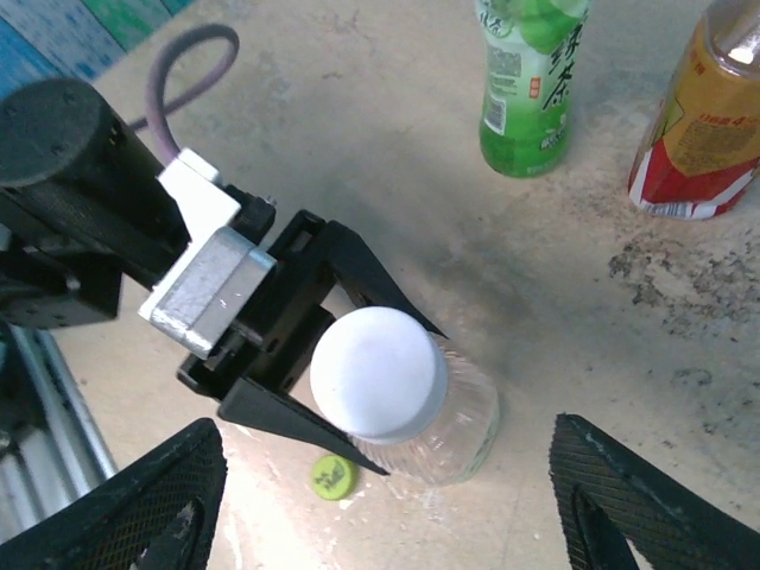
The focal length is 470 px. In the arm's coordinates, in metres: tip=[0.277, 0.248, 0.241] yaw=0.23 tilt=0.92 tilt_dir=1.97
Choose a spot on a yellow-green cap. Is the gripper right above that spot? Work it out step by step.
Yellow-green cap: at (334, 474)
Going straight down, the gripper lands at: (442, 463)
Error right in the picture ≈ -0.087 m
Error up in the picture ≈ 0.000 m
Picture right, in the arm's axes = (cos(yaw), sin(yaw)) = (cos(0.23), sin(0.23)) = (0.974, 0.228)
Picture up, in the arm's axes = (-sin(yaw), cos(yaw)) = (-0.228, 0.974)
Move = error right × picture right + error up × picture up = -0.087 × (0.974, 0.228) + 0.000 × (-0.228, 0.974) = (-0.085, -0.020) m
Goal = tip + move = (0.277, 0.248) + (-0.085, -0.020) = (0.192, 0.228) m
Length of the move = √((-0.085)² + (-0.020)²) = 0.087 m
Lined up (within 0.02 m)? 0.087 ≥ 0.02, so no
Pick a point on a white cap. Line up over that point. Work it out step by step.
White cap: at (378, 367)
Going straight down, the gripper lands at: (442, 463)
Error right in the picture ≈ -0.009 m
Error up in the picture ≈ 0.023 m
Picture right, in the arm's axes = (cos(yaw), sin(yaw)) = (cos(0.23), sin(0.23)) = (0.974, 0.228)
Picture up, in the arm's axes = (-sin(yaw), cos(yaw)) = (-0.228, 0.974)
Move = error right × picture right + error up × picture up = -0.009 × (0.974, 0.228) + 0.023 × (-0.228, 0.974) = (-0.014, 0.020) m
Goal = tip + move = (0.277, 0.248) + (-0.014, 0.020) = (0.263, 0.268) m
Length of the move = √((-0.014)² + 0.020²) = 0.024 m
Lined up already (within 0.02 m)? 0.024 ≥ 0.02, so no
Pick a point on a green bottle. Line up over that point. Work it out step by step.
Green bottle: at (531, 35)
Going straight down, the gripper lands at: (442, 463)
Error right in the picture ≈ 0.061 m
Error up in the picture ≈ 0.216 m
Picture right, in the arm's axes = (cos(yaw), sin(yaw)) = (cos(0.23), sin(0.23)) = (0.974, 0.228)
Picture up, in the arm's axes = (-sin(yaw), cos(yaw)) = (-0.228, 0.974)
Move = error right × picture right + error up × picture up = 0.061 × (0.974, 0.228) + 0.216 × (-0.228, 0.974) = (0.010, 0.224) m
Goal = tip + move = (0.277, 0.248) + (0.010, 0.224) = (0.287, 0.472) m
Length of the move = √(0.010² + 0.224²) = 0.224 m
Lined up already (within 0.02 m)? 0.224 ≥ 0.02, so no
